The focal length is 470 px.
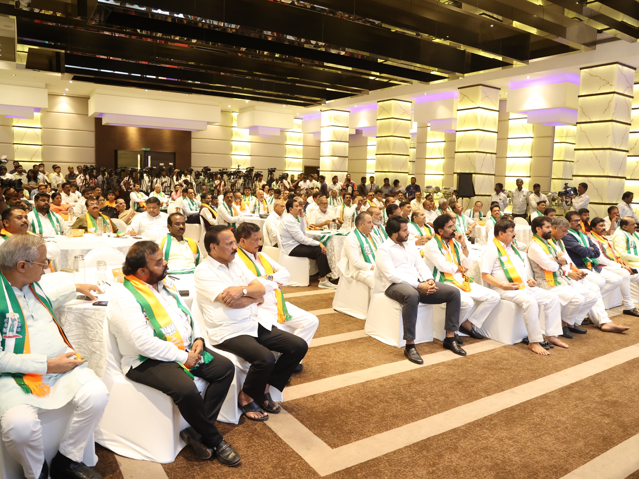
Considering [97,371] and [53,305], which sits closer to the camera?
[53,305]

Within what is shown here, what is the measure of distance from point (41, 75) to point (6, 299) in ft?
46.3

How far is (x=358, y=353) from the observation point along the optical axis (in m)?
4.15

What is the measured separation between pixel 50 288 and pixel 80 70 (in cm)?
1028

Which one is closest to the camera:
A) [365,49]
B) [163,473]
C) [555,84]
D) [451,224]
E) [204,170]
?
[163,473]

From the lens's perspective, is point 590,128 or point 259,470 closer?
point 259,470

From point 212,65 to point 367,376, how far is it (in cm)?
959

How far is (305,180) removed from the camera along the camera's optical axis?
16.2 meters

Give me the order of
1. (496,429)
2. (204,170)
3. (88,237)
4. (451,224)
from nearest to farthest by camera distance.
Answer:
1. (496,429)
2. (451,224)
3. (88,237)
4. (204,170)

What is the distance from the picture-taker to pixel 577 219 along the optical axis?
5.44 meters

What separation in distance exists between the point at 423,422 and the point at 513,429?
55cm

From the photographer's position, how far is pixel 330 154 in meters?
17.0

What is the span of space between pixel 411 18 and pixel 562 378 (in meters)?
6.95

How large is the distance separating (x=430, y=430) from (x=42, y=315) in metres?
2.24

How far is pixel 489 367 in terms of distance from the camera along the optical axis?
12.8ft

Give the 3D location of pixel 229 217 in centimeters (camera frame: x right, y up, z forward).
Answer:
(-161, 40, 851)

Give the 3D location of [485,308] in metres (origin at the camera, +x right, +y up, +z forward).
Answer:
(1.61, -0.67, 4.53)

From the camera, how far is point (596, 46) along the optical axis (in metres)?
9.72

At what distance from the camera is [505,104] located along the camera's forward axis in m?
15.4

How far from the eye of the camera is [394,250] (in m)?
4.32

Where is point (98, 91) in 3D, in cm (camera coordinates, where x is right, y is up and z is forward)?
(-704, 474, 1531)

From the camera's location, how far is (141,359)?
247cm

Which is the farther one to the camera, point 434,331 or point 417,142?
point 417,142
